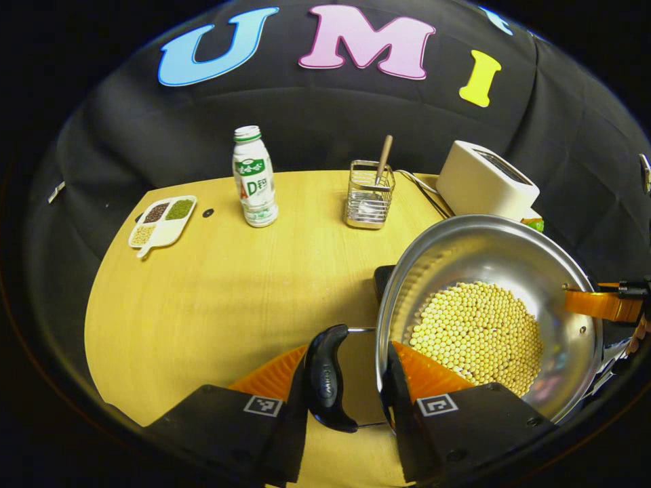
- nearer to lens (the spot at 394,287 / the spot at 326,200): the spot at 394,287
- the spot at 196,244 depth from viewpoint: 370 millimetres
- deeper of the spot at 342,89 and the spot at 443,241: the spot at 342,89
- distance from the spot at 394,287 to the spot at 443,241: 82 millimetres
